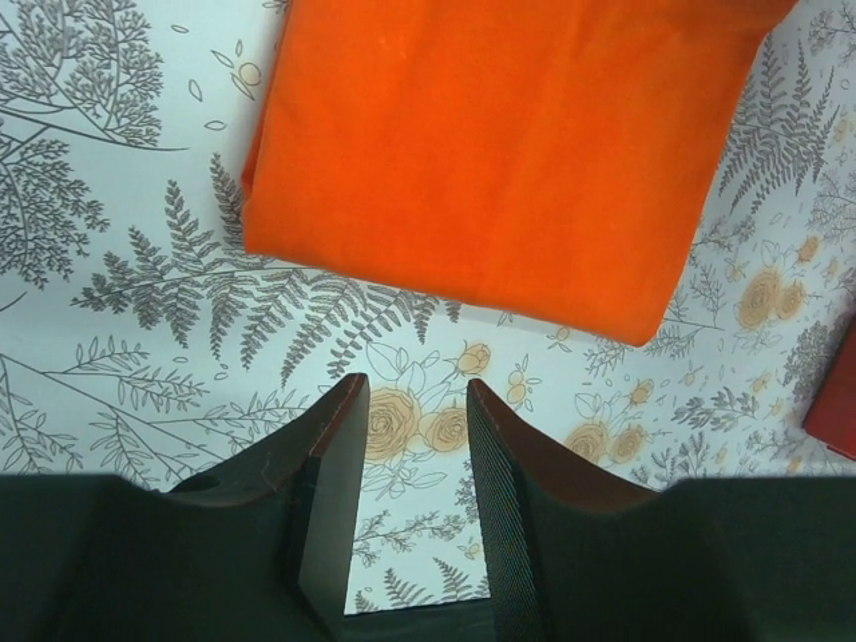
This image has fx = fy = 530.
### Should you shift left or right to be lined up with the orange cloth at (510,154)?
right

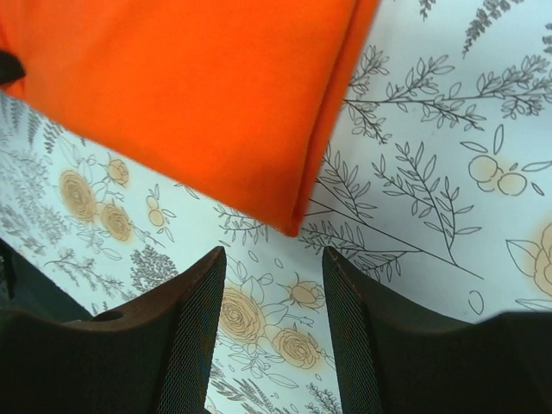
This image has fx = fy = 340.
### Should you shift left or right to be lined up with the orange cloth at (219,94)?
left

